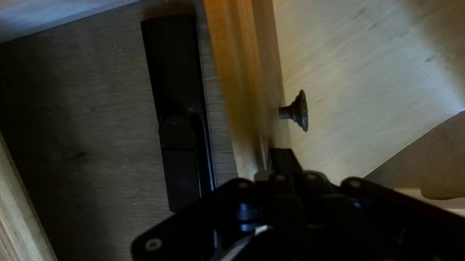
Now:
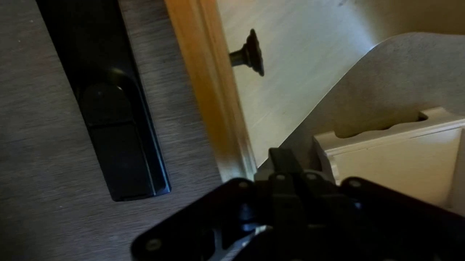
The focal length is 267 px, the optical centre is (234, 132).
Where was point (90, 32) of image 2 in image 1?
[177, 77]
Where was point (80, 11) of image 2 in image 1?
[173, 63]
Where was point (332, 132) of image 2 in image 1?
[418, 190]
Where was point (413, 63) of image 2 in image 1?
out of view
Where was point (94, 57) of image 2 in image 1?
[176, 96]
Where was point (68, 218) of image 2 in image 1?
[137, 214]
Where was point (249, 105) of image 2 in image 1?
[313, 147]
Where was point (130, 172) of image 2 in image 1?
[186, 189]
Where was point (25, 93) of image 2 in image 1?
[128, 114]
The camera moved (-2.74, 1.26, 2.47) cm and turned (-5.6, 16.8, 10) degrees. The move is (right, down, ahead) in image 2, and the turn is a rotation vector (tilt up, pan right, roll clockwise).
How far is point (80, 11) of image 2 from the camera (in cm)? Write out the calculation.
Match in image 1: (173, 63)
Lens distortion: small
Corrected for the turn = (173, 63) rotated by (5.6, -16.8, -10) degrees = (62, 44)
Disparity in y = 44 - 11 = 33 px
Pixels from centre = 44 - 132 = -88 px
Depth = (focal length * move down - pixels from centre * move ahead) / disparity = (267 * 1.26 - (-88) * 2.47) / 33 = (336.42 - (-217.36)) / 33 = 553.78 / 33 = 16.8 cm
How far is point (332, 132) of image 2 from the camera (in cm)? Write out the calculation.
Match in image 1: (418, 190)
Lens distortion: small
Corrected for the turn = (418, 190) rotated by (5.6, -16.8, -10) degrees = (322, 135)
Disparity in x = 322 - 332 = -10 px
Pixels from centre = 322 - 234 = 88 px
Depth = (focal length * move right - pixels from centre * move ahead) / disparity = (267 * (-2.74) - 88 * 2.47) / (-10) = (-731.58 - 217.36) / (-10) = -948.94 / (-10) = 94.9 cm
